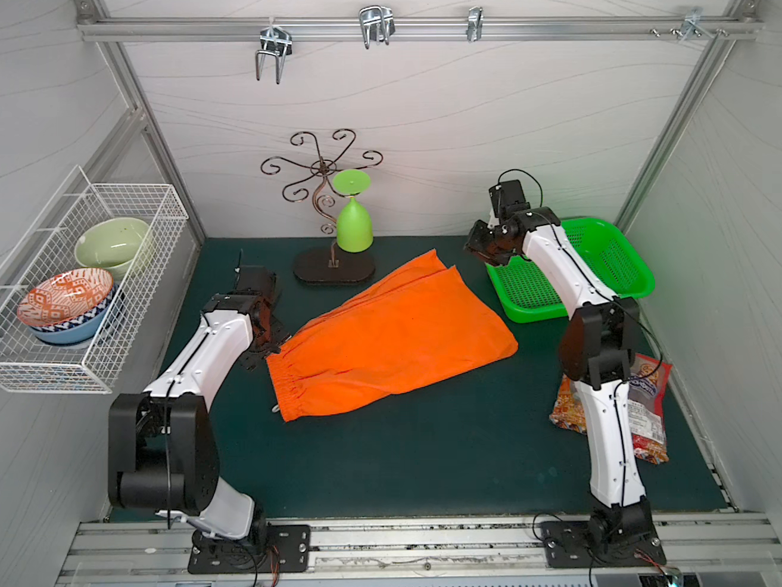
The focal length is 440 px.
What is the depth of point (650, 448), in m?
0.83
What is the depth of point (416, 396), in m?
0.92
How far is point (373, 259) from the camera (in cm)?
116.4
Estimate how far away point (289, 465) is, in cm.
88.1
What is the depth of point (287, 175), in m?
0.92
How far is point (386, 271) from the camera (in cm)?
114.7
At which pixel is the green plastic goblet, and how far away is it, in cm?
(355, 233), 94.0 cm
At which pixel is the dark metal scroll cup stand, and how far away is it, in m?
(334, 265), 1.150 m
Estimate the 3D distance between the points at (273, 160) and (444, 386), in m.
0.61
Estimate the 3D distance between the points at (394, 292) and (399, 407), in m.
0.30
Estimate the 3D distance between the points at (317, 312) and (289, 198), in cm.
32.2
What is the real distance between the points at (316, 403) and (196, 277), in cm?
53.1
